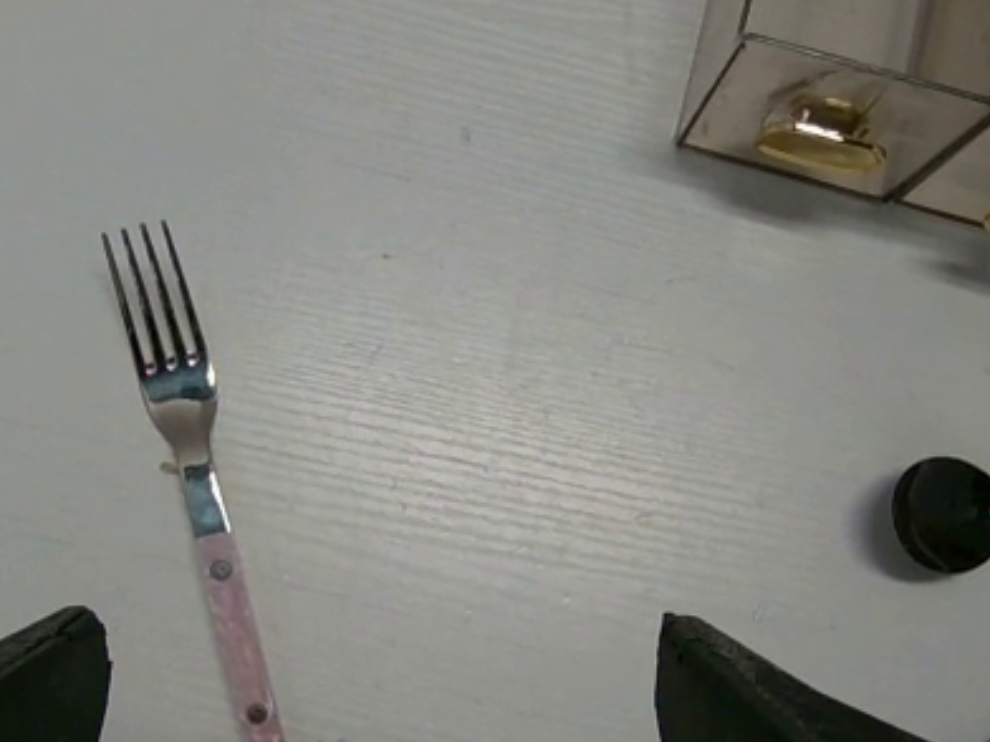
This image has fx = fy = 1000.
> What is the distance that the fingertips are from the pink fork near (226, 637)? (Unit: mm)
Roughly 172 millimetres
